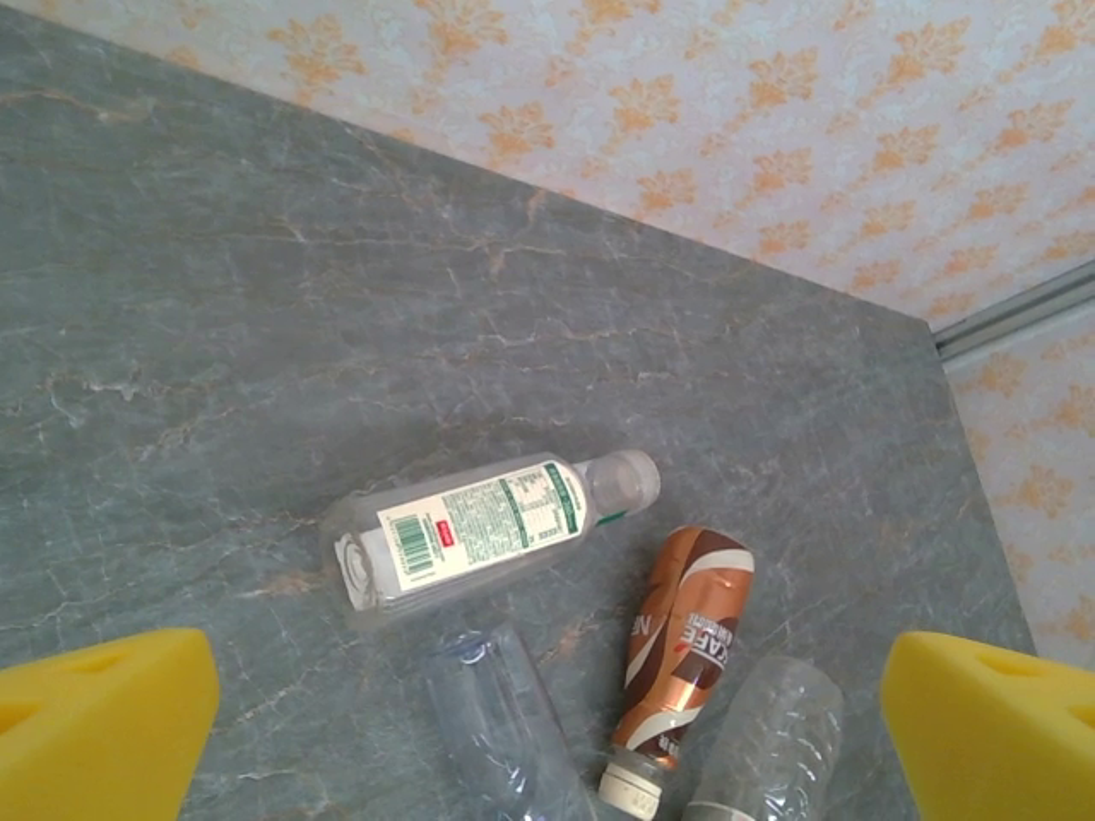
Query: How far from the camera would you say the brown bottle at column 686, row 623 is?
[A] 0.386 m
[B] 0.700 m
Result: [A]
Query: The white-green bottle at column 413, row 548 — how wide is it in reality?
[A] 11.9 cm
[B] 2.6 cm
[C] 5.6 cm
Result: [C]
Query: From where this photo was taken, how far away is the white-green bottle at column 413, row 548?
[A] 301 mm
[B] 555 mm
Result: [A]
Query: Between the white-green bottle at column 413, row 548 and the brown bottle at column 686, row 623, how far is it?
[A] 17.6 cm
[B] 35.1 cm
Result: [A]
